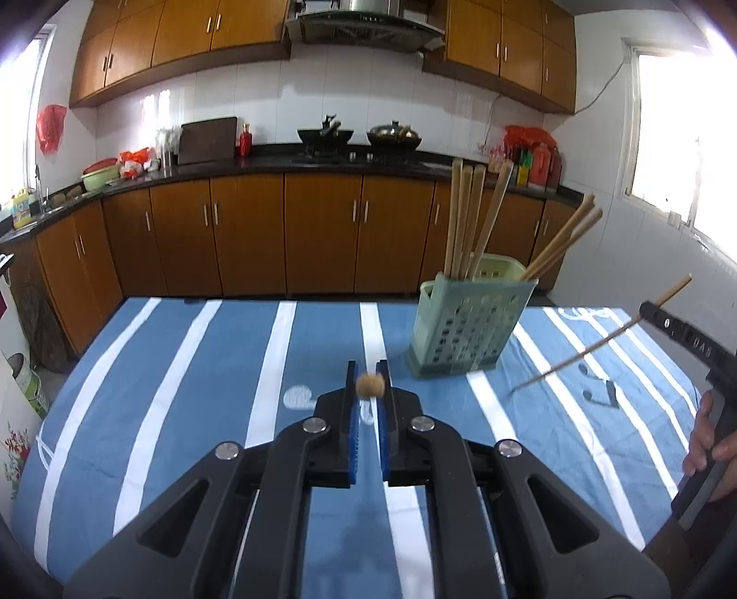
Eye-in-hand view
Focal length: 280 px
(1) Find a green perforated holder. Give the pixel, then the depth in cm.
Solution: (465, 322), 30 centimeters
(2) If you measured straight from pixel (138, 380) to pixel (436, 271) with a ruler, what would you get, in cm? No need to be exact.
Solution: Roughly 156 centimeters.
